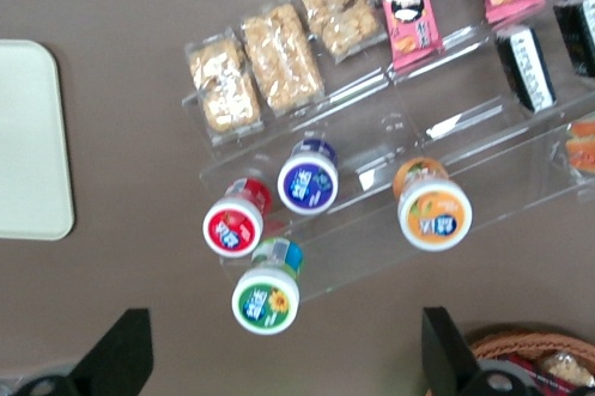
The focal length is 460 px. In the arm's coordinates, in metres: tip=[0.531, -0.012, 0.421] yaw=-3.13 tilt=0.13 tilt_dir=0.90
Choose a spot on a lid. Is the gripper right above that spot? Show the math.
Lid: at (265, 297)
Where the gripper would land: (342, 117)
Offset right in the image ≈ -0.055 m
Offset up in the image ≈ -0.113 m
Image right, in the arm's axes = (cos(yaw), sin(yaw)) = (cos(-3.13), sin(-3.13)) = (-1.000, -0.012)
Image up, in the arm's axes = (-sin(yaw), cos(yaw)) = (0.012, -1.000)
Move = offset right × image right + offset up × image up = -0.055 × (-1.000, -0.012) + (-0.113) × (0.012, -1.000) = (0.054, 0.114) m
Goal = tip + move = (0.531, -0.012) + (0.054, 0.114) = (0.585, 0.102) m
Distance to move = √(0.054² + 0.114²) = 0.126 m
Lined up (within 0.02 m)? 0.126 ≥ 0.02, so no
